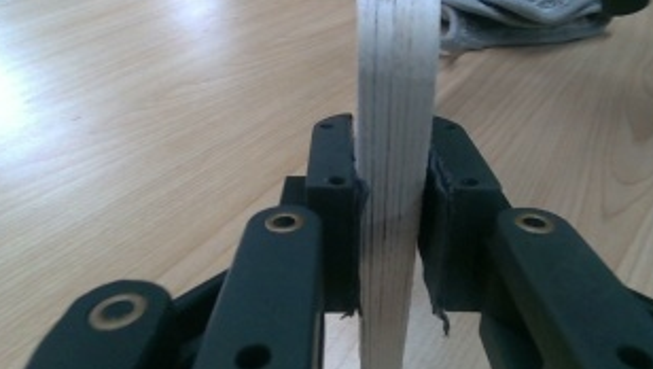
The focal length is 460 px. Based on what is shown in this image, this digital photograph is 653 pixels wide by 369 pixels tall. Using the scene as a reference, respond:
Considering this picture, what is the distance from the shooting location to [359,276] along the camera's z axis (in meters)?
0.086

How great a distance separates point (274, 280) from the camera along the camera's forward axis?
0.064m

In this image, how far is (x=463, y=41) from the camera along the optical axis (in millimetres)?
313

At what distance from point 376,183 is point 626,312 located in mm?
41

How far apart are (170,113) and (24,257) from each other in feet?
0.340

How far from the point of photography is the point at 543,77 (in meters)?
0.285

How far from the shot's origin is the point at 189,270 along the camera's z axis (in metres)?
0.181

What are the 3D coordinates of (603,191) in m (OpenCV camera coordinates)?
(0.131, 0.004, 0.209)

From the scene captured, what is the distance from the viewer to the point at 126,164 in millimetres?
226

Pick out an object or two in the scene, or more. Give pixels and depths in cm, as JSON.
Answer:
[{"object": "book", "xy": [395, 119], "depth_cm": 7.1}]

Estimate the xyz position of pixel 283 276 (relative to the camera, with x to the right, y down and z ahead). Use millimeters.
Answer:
(-6, 13, 64)

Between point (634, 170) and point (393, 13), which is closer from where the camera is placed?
point (393, 13)

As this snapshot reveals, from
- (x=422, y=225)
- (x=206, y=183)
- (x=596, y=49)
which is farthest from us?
(x=596, y=49)

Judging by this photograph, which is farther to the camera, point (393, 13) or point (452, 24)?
point (452, 24)

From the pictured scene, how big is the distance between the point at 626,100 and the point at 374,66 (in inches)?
10.51

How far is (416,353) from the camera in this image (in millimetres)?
156

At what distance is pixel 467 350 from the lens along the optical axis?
0.511ft

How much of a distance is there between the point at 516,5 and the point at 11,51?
34.1 centimetres
